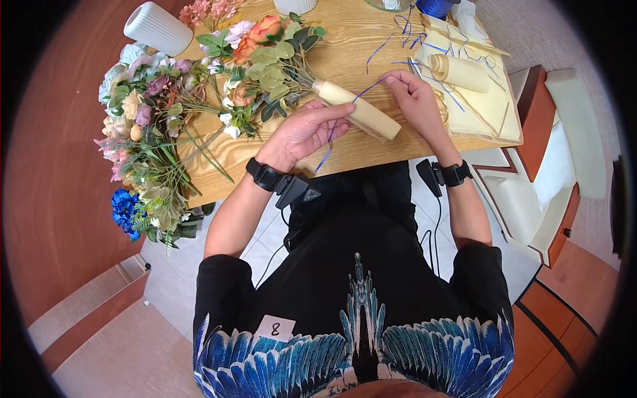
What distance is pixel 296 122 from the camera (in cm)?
27.2

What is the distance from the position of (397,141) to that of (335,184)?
0.689 feet

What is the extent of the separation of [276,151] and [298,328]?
0.239 m

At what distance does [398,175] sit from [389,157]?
0.518ft

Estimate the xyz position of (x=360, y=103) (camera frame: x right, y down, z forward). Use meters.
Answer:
(0.068, -0.154, 0.269)

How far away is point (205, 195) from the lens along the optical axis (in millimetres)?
399

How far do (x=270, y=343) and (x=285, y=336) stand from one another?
19 millimetres

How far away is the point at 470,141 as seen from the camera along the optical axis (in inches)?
12.89

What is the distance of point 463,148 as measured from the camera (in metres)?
0.335

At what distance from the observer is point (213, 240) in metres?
0.310

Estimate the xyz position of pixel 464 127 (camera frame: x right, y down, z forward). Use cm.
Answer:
(31.7, -16.8, 32.1)

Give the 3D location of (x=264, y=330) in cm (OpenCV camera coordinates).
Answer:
(-5.4, 13.5, 18.9)

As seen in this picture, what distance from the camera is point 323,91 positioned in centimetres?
27.4

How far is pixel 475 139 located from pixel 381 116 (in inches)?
10.35

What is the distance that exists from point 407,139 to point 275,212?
861 mm

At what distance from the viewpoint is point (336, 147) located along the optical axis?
1.189 feet

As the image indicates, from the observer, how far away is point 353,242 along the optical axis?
35.8 cm

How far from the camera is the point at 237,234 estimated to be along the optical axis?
315mm
